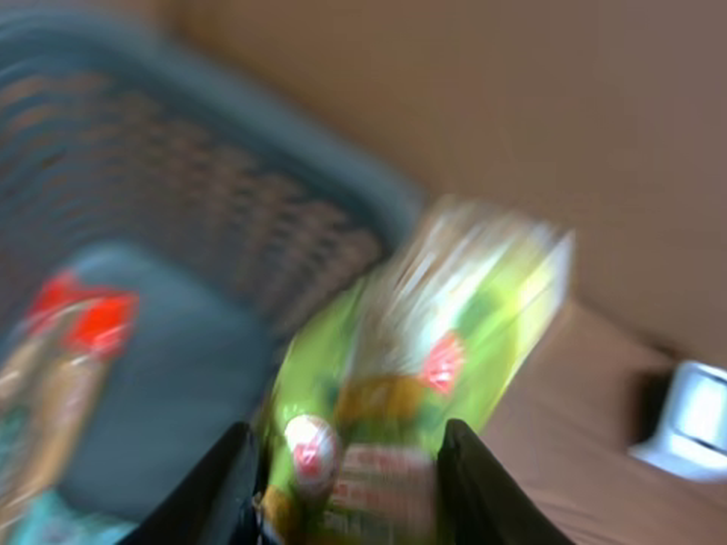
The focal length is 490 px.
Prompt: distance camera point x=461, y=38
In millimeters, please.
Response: Close to 470 mm.

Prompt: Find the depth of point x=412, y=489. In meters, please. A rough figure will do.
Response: Estimated at 0.08 m.

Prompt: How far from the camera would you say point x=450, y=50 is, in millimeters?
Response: I'd say 484 mm.

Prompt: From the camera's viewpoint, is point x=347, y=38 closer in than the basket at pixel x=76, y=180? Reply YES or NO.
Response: NO

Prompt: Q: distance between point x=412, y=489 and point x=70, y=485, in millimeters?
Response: Somewhere around 424 mm.

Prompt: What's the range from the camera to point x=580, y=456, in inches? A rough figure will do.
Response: Point x=580, y=456 sits about 24 in away.

